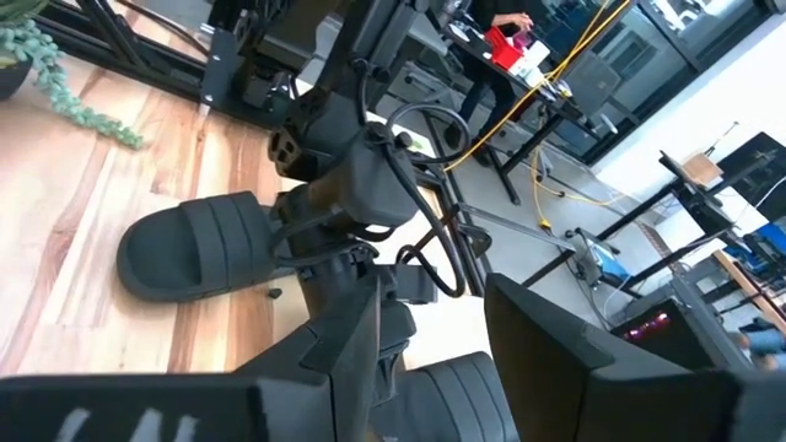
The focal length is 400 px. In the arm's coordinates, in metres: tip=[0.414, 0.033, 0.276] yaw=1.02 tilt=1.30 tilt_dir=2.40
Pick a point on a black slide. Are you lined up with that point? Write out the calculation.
Black slide: pixel (192, 252)
Spot straight below the gripper: below the picture
Gap right in the picture ≈ -0.076 m
Gap up in the picture ≈ 0.192 m
Picture right, in the arm's axes = (cos(yaw), sin(yaw)) = (cos(1.02), sin(1.02)) = (0.523, 0.852)
Picture up, in the arm's axes = (-sin(yaw), cos(yaw)) = (-0.852, 0.523)
Move = gap right · picture right + gap up · picture up = -0.076 · (0.523, 0.852) + 0.192 · (-0.852, 0.523) = (-0.203, 0.036) m
New position = tip + move = (0.414, 0.033) + (-0.203, 0.036) = (0.211, 0.069) m
Distance to move = √((-0.203)² + 0.036²) = 0.206 m
Lined up (within 0.02 m)? 0.206 ≥ 0.02, so no
